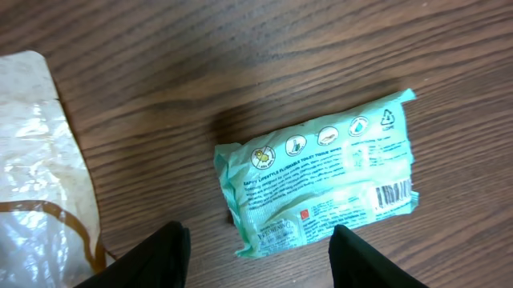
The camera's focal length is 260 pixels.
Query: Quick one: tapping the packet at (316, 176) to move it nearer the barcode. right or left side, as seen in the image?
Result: Left.
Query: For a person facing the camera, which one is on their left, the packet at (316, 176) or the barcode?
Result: The barcode.
